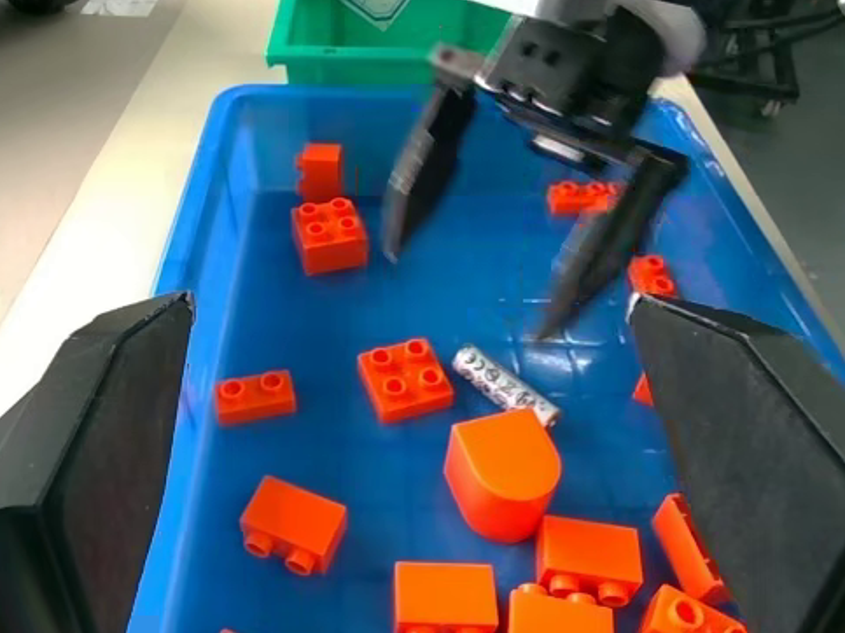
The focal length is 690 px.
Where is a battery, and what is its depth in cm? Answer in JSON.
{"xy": [492, 380], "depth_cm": 26.2}
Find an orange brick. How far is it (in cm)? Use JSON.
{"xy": [291, 523], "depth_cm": 21.4}
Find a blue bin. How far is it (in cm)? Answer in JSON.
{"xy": [469, 280], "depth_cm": 31.8}
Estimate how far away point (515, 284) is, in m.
0.316
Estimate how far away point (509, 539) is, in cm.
22.5
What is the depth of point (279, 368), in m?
0.278
